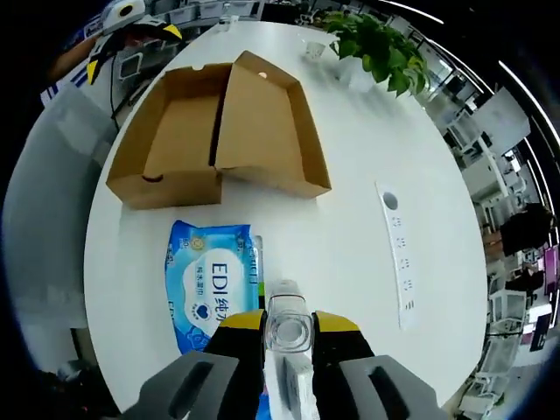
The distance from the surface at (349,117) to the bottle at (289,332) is 0.481 metres.
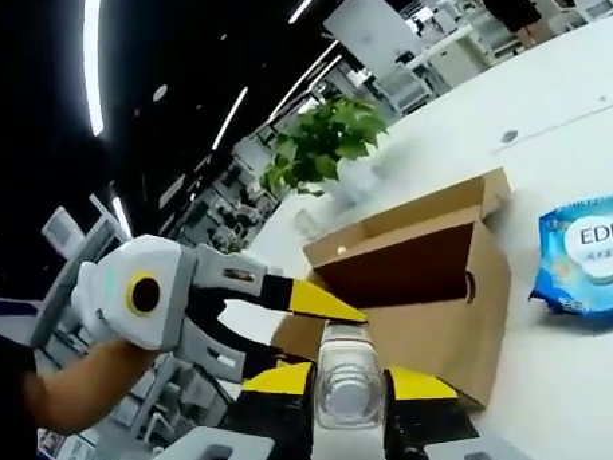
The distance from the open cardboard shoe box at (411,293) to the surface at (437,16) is 5.679 metres.
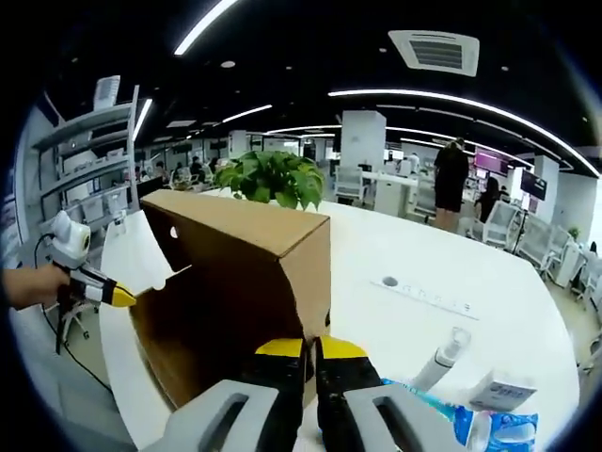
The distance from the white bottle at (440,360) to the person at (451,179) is 2.708 metres.
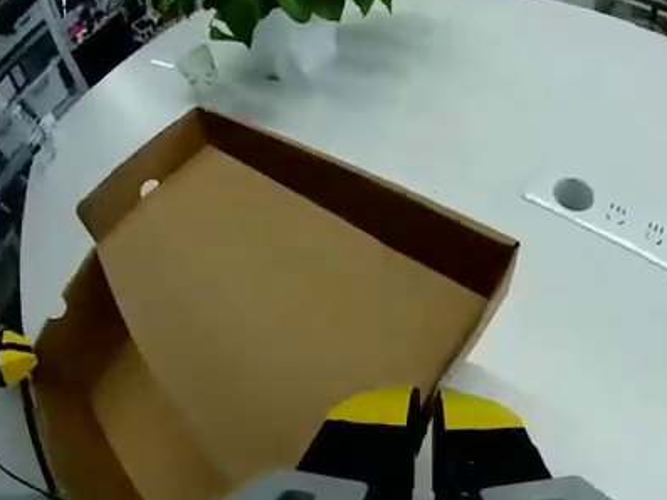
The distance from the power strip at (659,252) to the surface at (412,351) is 0.248 metres.
